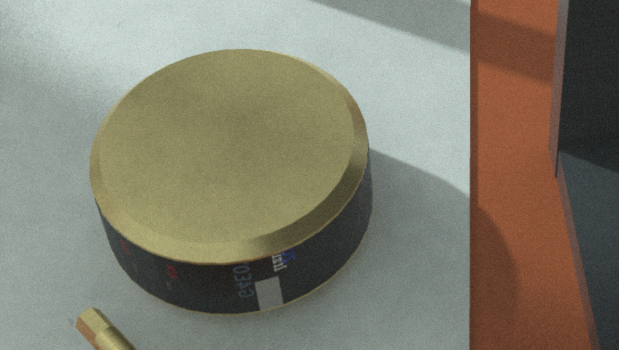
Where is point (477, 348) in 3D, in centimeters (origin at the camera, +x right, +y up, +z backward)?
(4.9, -5.1, -40.8)

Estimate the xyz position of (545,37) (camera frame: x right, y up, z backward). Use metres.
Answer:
(0.082, 0.048, -0.486)

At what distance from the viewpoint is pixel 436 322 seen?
0.41 metres

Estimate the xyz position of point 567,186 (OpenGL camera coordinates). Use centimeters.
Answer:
(7.9, -0.3, -42.6)

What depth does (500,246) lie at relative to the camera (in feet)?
1.41

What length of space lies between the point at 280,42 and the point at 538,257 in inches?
4.98

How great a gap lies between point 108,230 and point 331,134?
2.85 inches

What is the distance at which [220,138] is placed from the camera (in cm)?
42.0

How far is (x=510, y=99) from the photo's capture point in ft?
1.54

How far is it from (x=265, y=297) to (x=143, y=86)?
0.08 meters

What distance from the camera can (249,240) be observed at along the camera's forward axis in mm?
395

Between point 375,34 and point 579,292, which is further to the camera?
point 375,34

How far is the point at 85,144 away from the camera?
470mm

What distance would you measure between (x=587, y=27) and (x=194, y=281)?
13.4cm

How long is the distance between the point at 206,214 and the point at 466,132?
0.338ft

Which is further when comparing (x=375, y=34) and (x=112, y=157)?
(x=375, y=34)

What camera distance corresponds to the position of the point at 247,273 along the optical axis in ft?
1.31

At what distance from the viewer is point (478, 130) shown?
0.46m

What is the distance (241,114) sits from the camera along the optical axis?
0.42 m

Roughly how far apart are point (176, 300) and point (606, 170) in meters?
0.14
